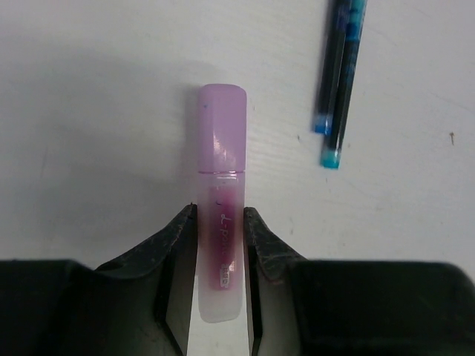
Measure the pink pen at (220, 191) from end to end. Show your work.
True size ≈ 11.8 cm
Opposite edges: (219, 321), (222, 85)
Size in the image = √((222 − 219)² + (321 − 85)²) = 236 px
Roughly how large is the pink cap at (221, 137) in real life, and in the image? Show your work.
True size ≈ 4.0 cm
Opposite edges: (221, 172), (222, 85)
Size in the image = √((222 − 221)² + (172 − 85)²) = 87 px
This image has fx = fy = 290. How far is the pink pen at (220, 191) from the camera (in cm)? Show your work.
Distance from the camera = focal length × true size ÷ size in the image = 290 × 11.8 ÷ 236 = 14.5 cm
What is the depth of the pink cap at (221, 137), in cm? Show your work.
Distance from the camera = focal length × true size ÷ size in the image = 290 × 4.0 ÷ 87 = 13.3 cm
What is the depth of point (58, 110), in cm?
13.9
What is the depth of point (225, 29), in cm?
15.3
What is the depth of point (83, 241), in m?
0.153
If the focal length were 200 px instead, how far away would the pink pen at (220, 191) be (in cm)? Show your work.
Distance from the camera = focal length × true size ÷ size in the image = 200 × 11.8 ÷ 236 = 10.0 cm
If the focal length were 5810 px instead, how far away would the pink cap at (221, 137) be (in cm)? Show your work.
Distance from the camera = focal length × true size ÷ size in the image = 5810 × 4.0 ÷ 87 = 267.1 cm
